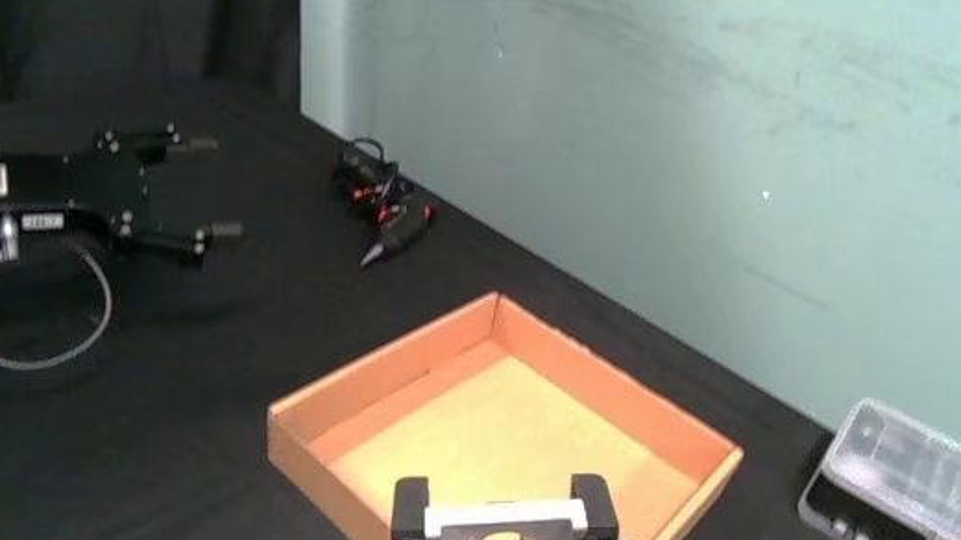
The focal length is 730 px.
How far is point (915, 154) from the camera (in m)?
0.67
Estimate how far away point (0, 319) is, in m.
0.49
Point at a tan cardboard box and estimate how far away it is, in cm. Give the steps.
Position in the image: (394, 394)
Endpoints: (268, 423), (706, 423)
Size in the image = 706 - 268 = 438 px
True size ~ 26.6 cm
Distance from the camera = focal length * true size / size in the image = 730 * 26.6 / 438 = 44.3 cm
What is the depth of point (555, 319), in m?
0.59
